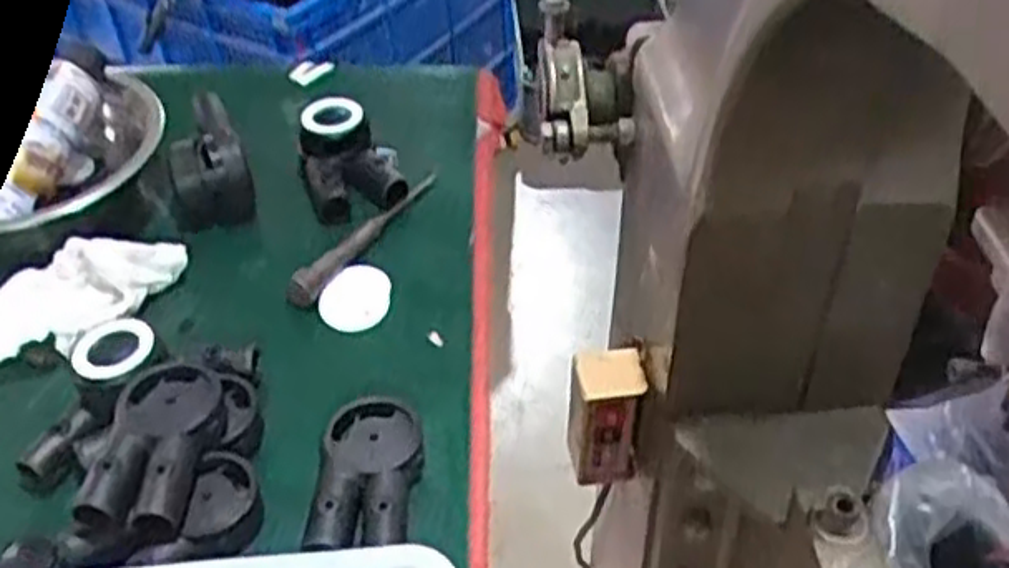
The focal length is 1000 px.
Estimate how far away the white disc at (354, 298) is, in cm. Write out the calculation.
Endpoints: (317, 300), (391, 300)
True size ≈ 5.0 cm
Size in pixels = 391 - 317 = 74 px
Distance from the camera = focal length · true size / size in pixels = 1000 · 5.0 / 74 = 67.6 cm
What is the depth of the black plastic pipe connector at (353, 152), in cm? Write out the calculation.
Endpoints: (306, 105), (348, 221)
True size ≈ 9.3 cm
Size in pixels = √((348 - 306)² + (221 - 105)²) = 123 px
Distance from the camera = focal length · true size / size in pixels = 1000 · 9.3 / 123 = 75.6 cm
